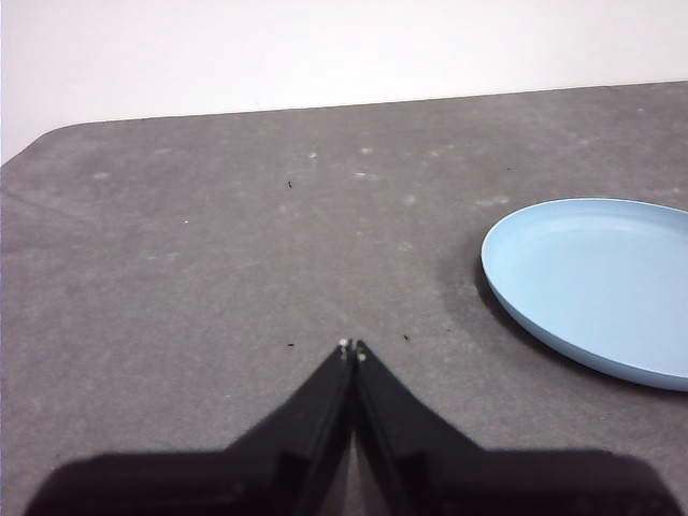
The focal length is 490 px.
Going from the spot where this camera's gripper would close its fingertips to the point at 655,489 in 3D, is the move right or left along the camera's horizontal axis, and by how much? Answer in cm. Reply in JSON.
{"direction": "right", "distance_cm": 3.3}

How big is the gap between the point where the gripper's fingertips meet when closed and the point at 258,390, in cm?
15.9

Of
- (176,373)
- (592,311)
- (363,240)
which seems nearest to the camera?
(176,373)

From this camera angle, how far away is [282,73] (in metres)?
0.707

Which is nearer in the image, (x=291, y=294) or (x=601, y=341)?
(x=601, y=341)

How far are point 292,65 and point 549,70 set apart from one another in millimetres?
391

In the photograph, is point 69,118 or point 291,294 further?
point 69,118

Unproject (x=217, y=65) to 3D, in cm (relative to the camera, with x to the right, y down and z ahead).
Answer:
(-18.9, -27.3, 69.1)

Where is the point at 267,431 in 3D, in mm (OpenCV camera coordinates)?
(-15, 30, 85)

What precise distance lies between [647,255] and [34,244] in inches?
19.38

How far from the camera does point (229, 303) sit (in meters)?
0.342

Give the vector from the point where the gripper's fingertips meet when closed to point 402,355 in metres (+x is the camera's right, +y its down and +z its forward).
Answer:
(0.030, 0.032, 0.162)

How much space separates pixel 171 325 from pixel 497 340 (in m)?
0.211

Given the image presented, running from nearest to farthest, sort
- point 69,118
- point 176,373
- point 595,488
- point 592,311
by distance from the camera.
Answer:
point 595,488, point 176,373, point 592,311, point 69,118

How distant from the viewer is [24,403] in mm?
272

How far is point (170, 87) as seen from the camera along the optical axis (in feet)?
2.293

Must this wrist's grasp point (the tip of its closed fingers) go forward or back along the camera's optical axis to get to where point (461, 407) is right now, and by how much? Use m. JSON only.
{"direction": "forward", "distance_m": 0.128}

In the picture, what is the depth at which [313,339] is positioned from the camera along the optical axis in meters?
0.309

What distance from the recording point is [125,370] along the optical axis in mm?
291

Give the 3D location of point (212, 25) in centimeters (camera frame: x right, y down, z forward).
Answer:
(-18.9, -31.6, 66.4)

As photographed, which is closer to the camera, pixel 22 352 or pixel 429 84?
pixel 22 352

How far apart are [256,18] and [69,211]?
0.370 m

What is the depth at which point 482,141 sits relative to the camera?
0.593m

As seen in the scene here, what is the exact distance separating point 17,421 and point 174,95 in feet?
1.816

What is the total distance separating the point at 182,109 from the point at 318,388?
0.704 meters

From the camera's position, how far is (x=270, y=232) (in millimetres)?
424

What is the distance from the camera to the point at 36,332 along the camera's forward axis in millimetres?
322
